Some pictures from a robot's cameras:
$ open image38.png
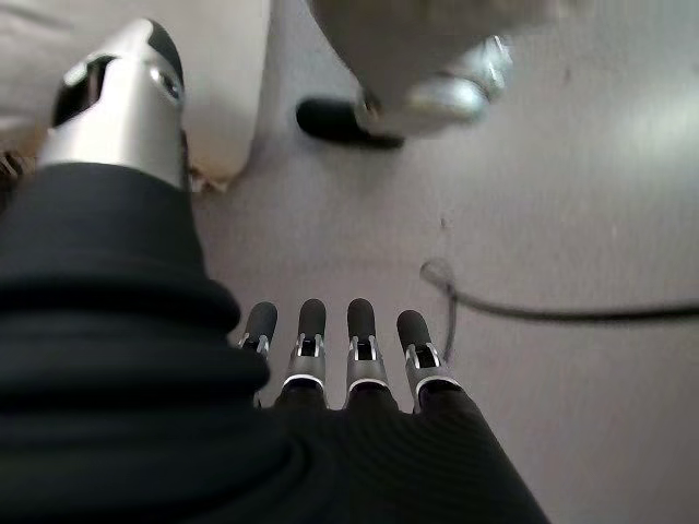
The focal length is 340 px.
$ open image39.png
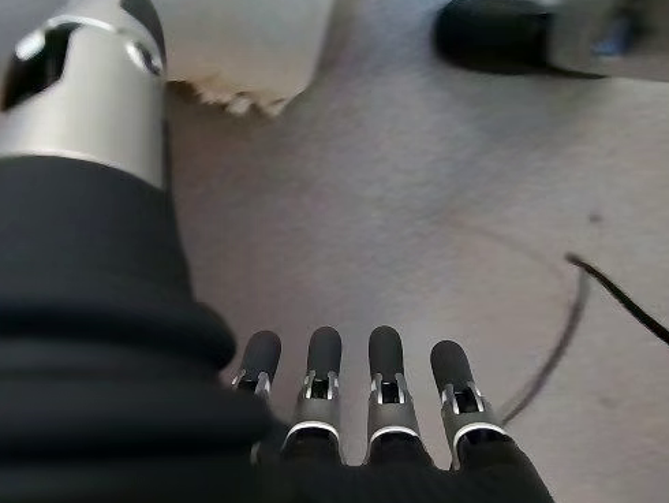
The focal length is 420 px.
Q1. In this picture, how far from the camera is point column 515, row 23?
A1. Its depth is about 372 mm.

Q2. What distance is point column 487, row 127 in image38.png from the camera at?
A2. About 524 mm from the camera.

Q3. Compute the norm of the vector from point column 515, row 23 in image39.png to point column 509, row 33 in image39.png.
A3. About 8 mm apart.

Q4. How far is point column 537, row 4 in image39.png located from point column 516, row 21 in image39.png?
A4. Roughly 19 mm.

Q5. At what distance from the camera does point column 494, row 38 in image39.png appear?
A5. About 381 mm from the camera.

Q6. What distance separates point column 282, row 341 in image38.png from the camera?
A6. The depth is 571 mm.

